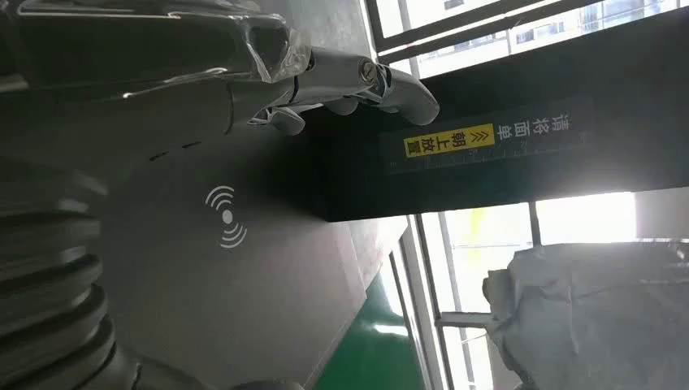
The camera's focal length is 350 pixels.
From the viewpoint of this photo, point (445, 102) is 351 millimetres away.
